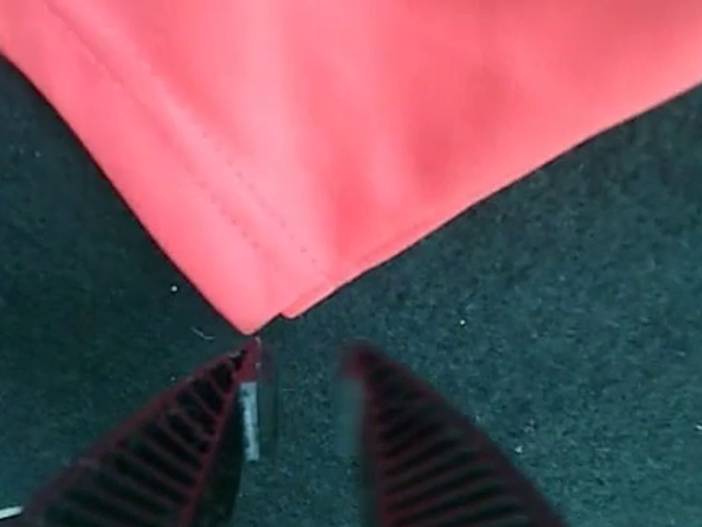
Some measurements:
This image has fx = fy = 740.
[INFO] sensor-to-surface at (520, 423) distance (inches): 6
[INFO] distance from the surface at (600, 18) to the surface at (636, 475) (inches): 4
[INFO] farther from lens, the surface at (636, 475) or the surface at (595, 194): surface at (636, 475)
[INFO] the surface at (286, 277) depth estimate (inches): 5
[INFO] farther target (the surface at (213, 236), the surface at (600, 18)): surface at (213, 236)
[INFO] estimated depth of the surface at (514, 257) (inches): 5
